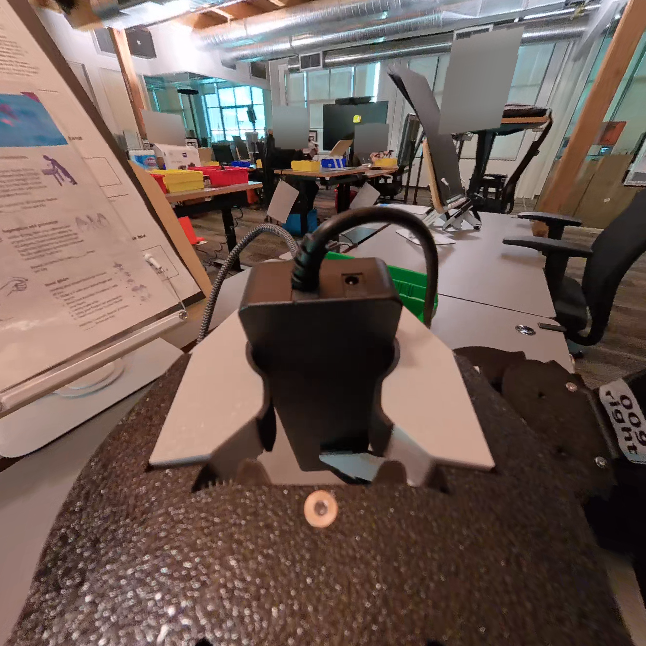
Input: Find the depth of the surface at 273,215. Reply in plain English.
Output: Along the camera's viewing axis, the surface at 273,215 is 11.2 feet out.
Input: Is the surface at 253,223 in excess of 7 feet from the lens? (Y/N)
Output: Y
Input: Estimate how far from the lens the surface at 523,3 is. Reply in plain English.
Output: The surface at 523,3 is at a depth of 13.0 feet.
